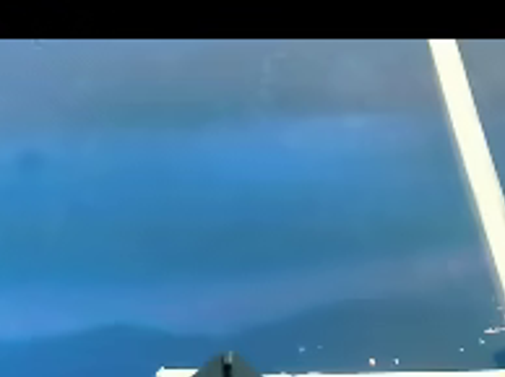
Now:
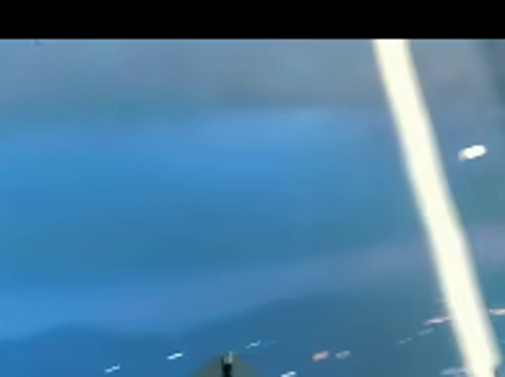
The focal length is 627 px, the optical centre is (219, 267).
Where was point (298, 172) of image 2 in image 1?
[368, 172]
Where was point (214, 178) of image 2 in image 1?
[283, 176]
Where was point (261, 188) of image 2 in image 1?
[330, 187]
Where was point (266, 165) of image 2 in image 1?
[336, 164]
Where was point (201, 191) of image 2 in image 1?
[270, 189]
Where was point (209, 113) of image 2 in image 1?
[279, 111]
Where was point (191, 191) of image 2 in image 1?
[259, 189]
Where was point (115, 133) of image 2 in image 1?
[186, 132]
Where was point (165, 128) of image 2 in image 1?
[234, 127]
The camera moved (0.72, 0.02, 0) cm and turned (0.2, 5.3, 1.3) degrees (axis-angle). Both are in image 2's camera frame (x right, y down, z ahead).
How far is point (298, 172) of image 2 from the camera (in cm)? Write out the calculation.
In image 1: (368, 172)
Lens distortion: small
Without the rotation = (368, 172) rotated by (-0.2, -5.3, -1.3) degrees = (306, 173)
Shift in x = 306 - 298 = 8 px, too small to triangulate
Depth ≈ 56.0 cm
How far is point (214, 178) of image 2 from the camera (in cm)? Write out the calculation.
In image 1: (283, 176)
Lens distortion: small
Without the rotation = (283, 176) rotated by (-0.2, -5.3, -1.3) degrees = (223, 178)
Shift in x = 223 - 214 = 9 px, too small to triangulate
Depth ≈ 53.5 cm
